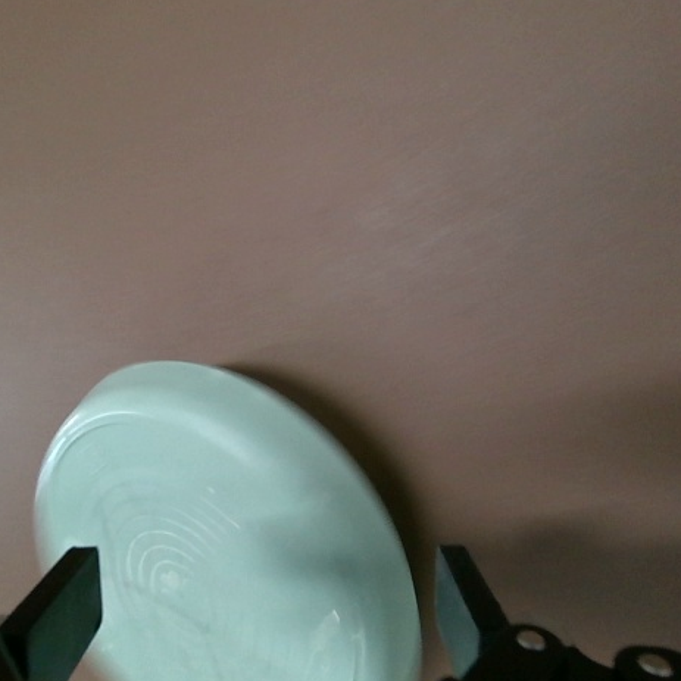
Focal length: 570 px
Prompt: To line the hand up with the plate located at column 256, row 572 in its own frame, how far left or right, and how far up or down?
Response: 0.8 cm left; 3.0 cm down

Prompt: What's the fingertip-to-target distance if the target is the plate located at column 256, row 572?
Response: around 5.8 cm

